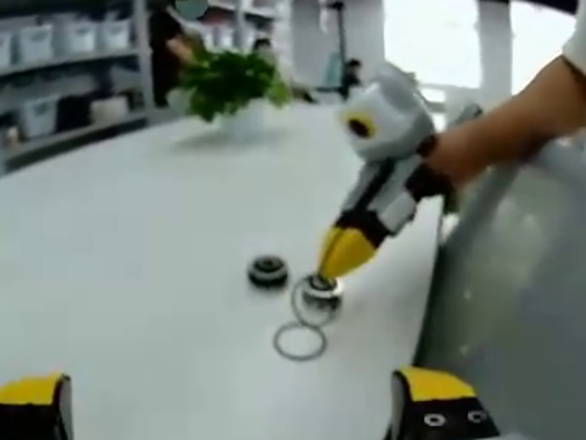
Q: So how far away from us is the point at (x=260, y=387) in this picture? A rough figure will do.
A: About 9 inches
Q: Could you work out the distance between the point at (x=92, y=52) and the point at (x=251, y=302)? A rough figure will do.
A: About 93 inches
Q: In three-dimensional space, how far apart are the point at (x=233, y=381) and the point at (x=406, y=78)? A rough figure will do.
A: About 11 inches
Q: Which one's further back, the point at (x=359, y=165) or the point at (x=251, y=302)?
A: The point at (x=359, y=165)
Q: which one is more distant the point at (x=233, y=381) or the point at (x=92, y=52)
A: The point at (x=92, y=52)
Q: How far into the scene is the point at (x=406, y=78), counting from the camera? A rough figure will do.
A: About 10 inches
Q: How far off is the point at (x=389, y=227) from whoever took this picture? A rough figure will do.
A: About 10 inches
Q: What's the 3D distance the point at (x=260, y=387) to the point at (x=359, y=165)? A rough figure will do.
A: About 24 inches
